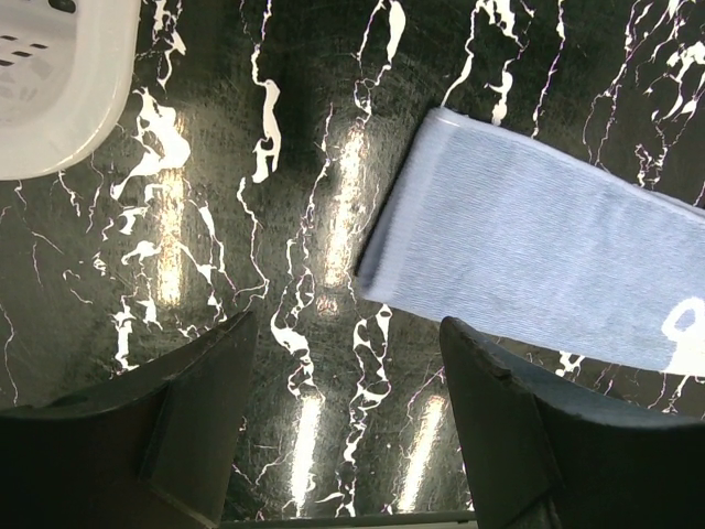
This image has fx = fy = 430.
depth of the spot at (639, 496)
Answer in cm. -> ~5.2 centimetres
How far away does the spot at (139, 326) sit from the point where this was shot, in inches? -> ~10.1 inches
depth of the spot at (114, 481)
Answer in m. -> ~0.061 metres
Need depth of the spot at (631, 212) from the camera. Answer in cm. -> ~28.3 centimetres
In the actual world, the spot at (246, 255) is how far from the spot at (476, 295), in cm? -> ~15.2 centimetres
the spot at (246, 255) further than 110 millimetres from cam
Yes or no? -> yes
